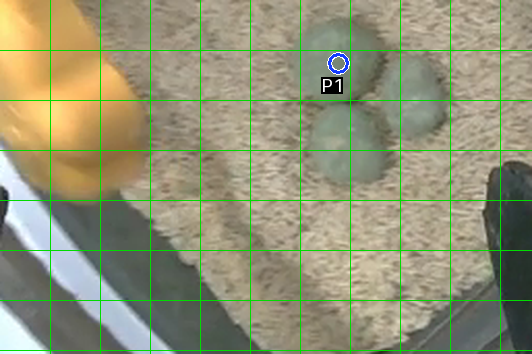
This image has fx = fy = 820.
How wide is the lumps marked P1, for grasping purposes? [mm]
Looks like 36 millimeters.
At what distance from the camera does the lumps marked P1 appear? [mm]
Roughly 330 millimeters from the viewpoint.
